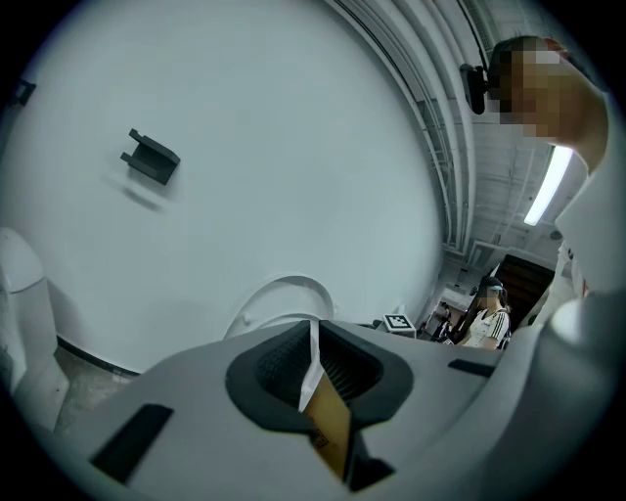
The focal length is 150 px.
Operator: How far off is point x=346, y=183 from whoever took this picture?
Robot: Approx. 64.7 centimeters.
Operator: distance camera point x=433, y=192
Robot: Approx. 148.8 centimeters.
Operator: Please report the distance between the lens and point x=413, y=161.
Robot: Approx. 104.8 centimeters.
Operator: camera to point x=341, y=140 distance pls
Robot: Approx. 57.4 centimeters.
Operator: How far away from the viewer does point x=430, y=219 sit?
Robot: Approx. 157.4 centimeters.
